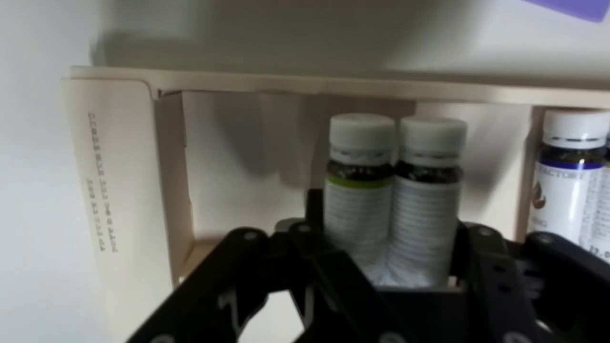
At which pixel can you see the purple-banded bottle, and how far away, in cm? (567,190), 14 cm
